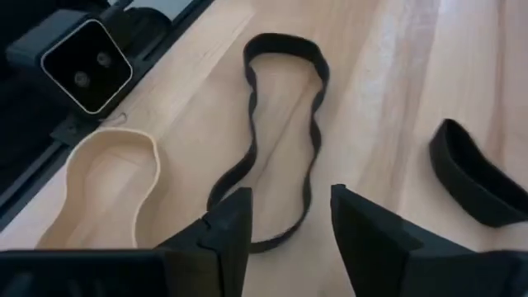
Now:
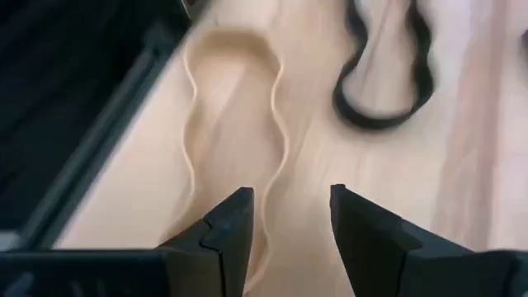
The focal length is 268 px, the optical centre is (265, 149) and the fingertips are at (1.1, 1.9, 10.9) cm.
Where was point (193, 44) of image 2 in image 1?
[83, 144]
